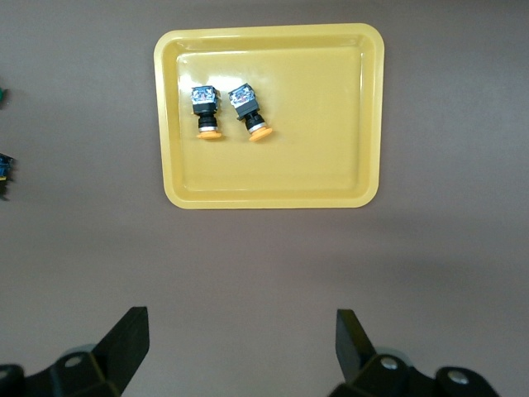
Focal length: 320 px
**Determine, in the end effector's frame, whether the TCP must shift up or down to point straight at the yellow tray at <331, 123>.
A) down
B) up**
B) up

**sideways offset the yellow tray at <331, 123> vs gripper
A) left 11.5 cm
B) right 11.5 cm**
B) right 11.5 cm

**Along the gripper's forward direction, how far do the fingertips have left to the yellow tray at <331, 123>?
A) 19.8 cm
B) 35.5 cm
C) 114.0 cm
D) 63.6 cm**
B) 35.5 cm

